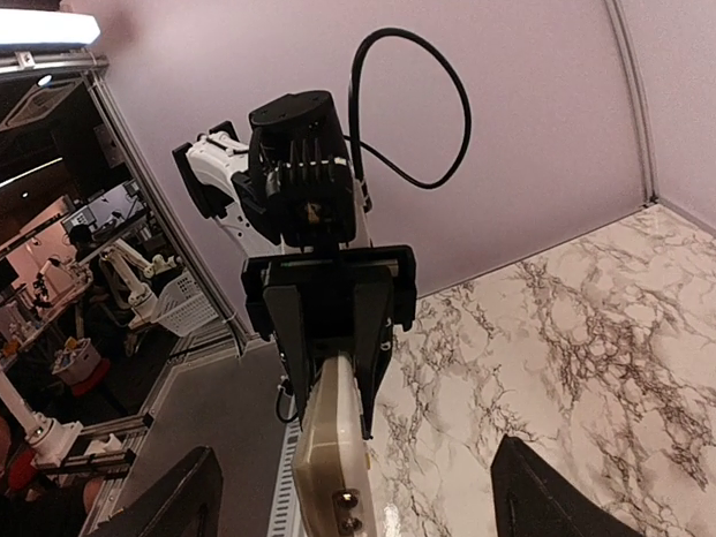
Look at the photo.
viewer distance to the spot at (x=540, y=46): 0.636m.
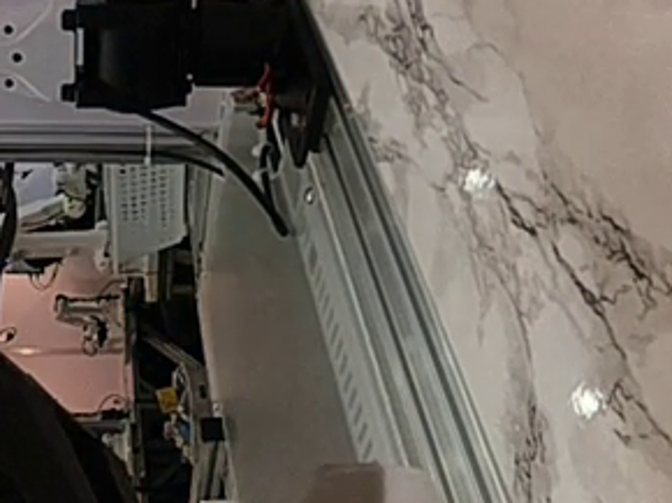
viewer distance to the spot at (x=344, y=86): 0.431m.
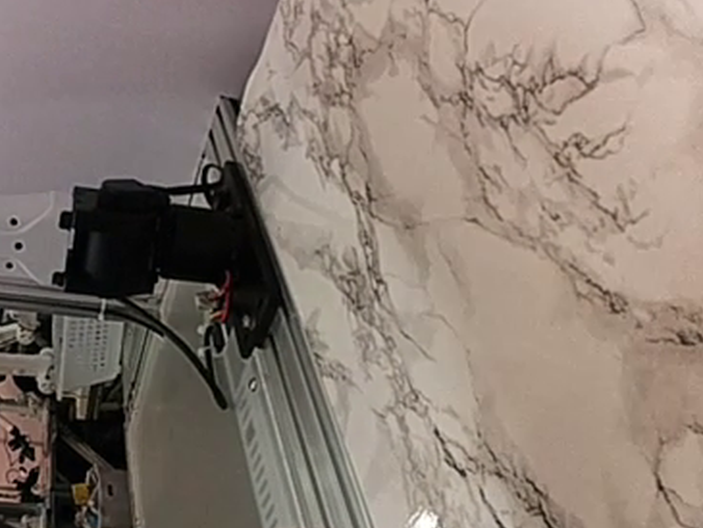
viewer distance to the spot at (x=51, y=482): 3.114m.
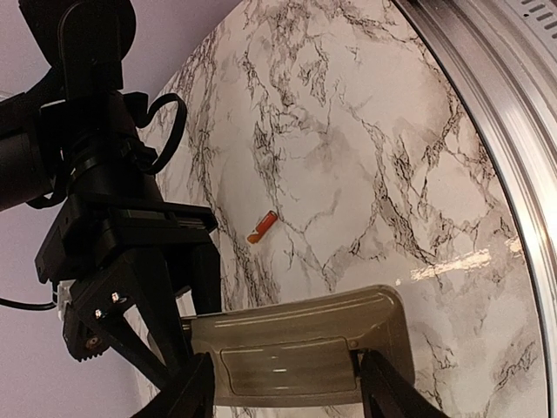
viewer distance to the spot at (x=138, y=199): 0.135m.
